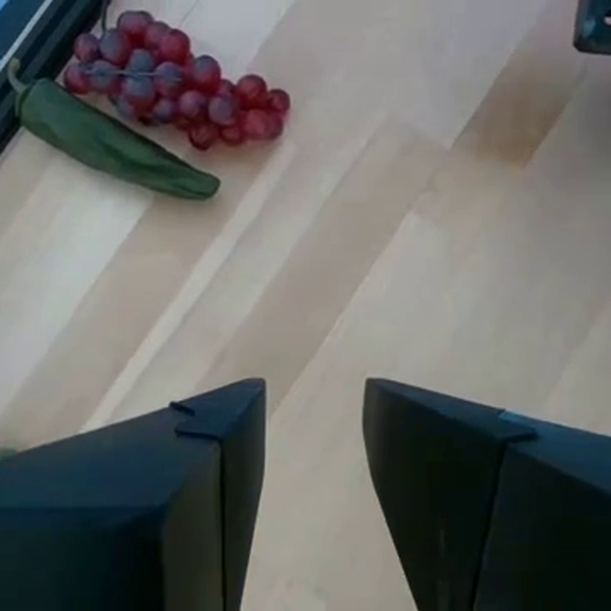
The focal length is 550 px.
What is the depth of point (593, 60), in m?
0.372
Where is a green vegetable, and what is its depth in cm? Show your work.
Position in the image: (119, 143)
Edges: (12, 89), (197, 199)
Size in pixels = √((197 − 12)² + (199 − 89)²) = 215 px
Actual size ≈ 13.4 cm
Depth = focal length × actual size / size in pixels = 550 × 13.4 / 215 = 34.3 cm
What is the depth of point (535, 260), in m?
0.357
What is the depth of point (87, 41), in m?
0.332
